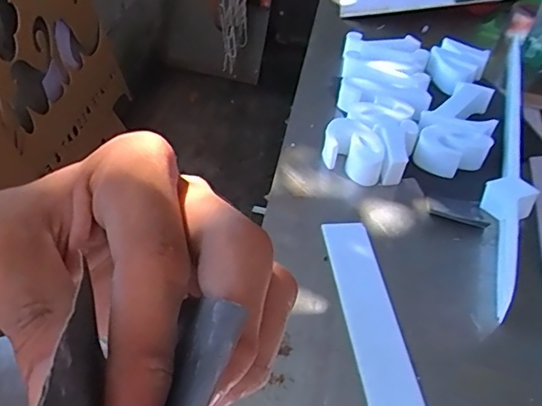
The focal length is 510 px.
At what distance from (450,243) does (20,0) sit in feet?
3.789

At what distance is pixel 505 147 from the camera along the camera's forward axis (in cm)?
66.7

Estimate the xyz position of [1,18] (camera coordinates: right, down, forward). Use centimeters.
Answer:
(-61.2, -41.9, 115.4)

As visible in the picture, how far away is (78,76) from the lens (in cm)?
157.5

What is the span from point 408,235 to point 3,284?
52.1 cm

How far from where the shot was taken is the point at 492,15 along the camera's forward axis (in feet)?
3.316

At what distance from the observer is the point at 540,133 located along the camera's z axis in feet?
2.486

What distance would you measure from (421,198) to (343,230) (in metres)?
0.124

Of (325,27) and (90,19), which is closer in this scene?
(325,27)

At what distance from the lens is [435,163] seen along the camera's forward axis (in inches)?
26.19

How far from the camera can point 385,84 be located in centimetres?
75.6

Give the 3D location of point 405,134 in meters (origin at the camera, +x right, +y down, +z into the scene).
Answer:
(0.175, -0.089, 0.661)

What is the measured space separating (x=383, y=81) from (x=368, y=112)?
8.8cm

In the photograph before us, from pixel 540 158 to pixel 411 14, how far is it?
1.239ft

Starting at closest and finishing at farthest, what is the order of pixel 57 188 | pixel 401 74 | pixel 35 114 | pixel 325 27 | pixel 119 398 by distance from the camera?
pixel 119 398, pixel 57 188, pixel 401 74, pixel 325 27, pixel 35 114

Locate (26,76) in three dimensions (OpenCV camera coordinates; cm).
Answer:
(-60.6, -31.3, 125.9)

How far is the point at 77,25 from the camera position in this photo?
1.547m

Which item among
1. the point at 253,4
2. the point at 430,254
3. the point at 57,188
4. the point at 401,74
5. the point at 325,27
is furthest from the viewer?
the point at 253,4

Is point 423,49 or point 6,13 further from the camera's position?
point 6,13

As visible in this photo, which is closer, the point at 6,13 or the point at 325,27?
the point at 325,27

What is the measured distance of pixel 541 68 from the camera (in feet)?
2.879

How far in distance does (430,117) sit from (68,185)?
24.62 inches

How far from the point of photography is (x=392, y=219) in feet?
2.012
